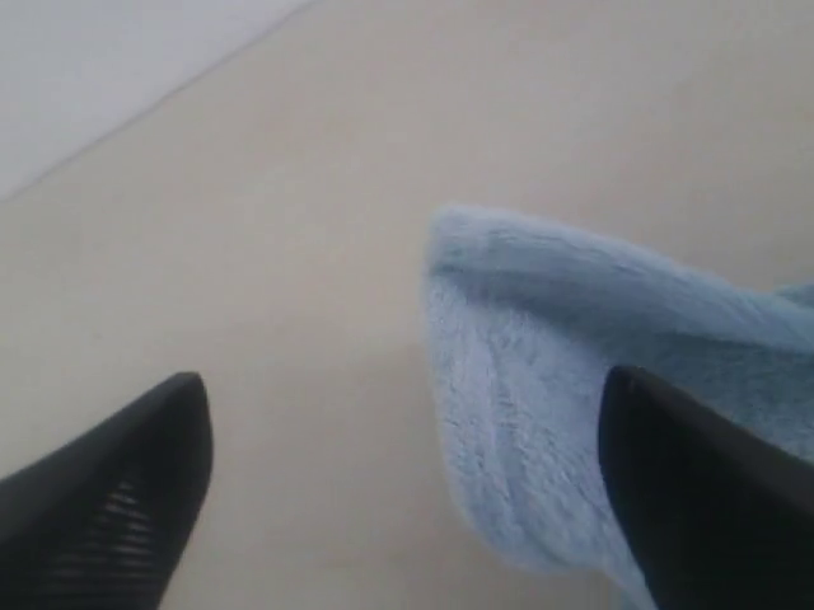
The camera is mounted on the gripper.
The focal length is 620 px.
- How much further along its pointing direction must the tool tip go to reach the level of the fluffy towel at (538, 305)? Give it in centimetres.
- 12.1 cm.
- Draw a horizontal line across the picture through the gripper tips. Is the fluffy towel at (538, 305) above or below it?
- Above.
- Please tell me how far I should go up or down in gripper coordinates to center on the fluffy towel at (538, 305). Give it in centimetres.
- Down: 2.3 cm.
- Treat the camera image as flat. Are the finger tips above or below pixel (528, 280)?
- Below.
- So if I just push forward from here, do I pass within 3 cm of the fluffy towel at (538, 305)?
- No.
